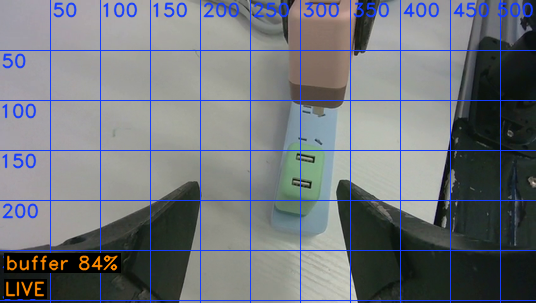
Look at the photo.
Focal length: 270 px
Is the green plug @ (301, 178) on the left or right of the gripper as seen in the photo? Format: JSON {"result": "right"}
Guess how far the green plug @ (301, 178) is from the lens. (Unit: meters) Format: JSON {"result_m": 0.175}
